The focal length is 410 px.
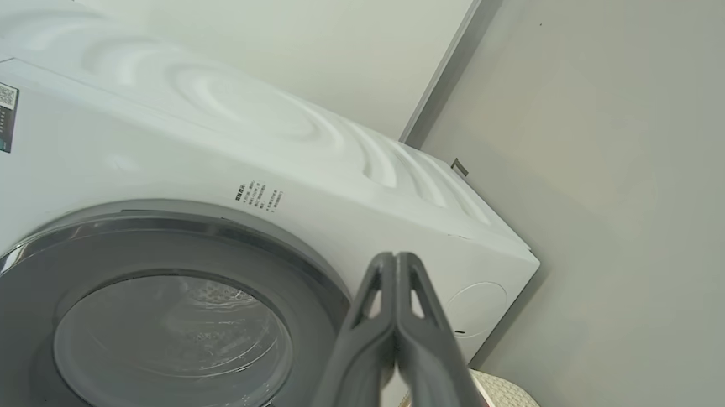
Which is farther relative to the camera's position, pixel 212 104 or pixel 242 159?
pixel 212 104

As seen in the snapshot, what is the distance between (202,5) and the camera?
0.941m

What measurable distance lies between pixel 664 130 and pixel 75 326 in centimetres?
76.8

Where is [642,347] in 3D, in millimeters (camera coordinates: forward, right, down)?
(456, 336, 171)

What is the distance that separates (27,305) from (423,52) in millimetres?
923

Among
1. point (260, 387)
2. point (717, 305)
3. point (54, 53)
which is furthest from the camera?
point (260, 387)

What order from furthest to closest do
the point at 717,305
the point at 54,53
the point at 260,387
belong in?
the point at 260,387 → the point at 54,53 → the point at 717,305

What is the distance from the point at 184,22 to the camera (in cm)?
94.8

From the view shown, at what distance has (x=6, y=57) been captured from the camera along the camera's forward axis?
423mm

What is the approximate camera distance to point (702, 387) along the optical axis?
1.242 feet

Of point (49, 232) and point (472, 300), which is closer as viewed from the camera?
point (49, 232)

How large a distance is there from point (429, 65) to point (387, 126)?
177 mm

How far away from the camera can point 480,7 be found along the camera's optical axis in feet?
3.538

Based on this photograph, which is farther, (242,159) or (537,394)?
(537,394)

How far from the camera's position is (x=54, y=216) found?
17.84 inches

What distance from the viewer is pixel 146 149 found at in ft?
1.469

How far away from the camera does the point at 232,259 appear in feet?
1.523

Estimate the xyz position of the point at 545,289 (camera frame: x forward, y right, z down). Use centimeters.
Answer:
(60.4, 27.9, 13.0)

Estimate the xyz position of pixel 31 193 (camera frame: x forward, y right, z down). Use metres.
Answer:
(0.443, -0.349, -0.010)

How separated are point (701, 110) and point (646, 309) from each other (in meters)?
0.243

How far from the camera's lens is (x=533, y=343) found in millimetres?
597

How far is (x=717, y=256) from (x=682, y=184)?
0.309 feet

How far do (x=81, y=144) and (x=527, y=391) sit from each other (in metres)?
0.645
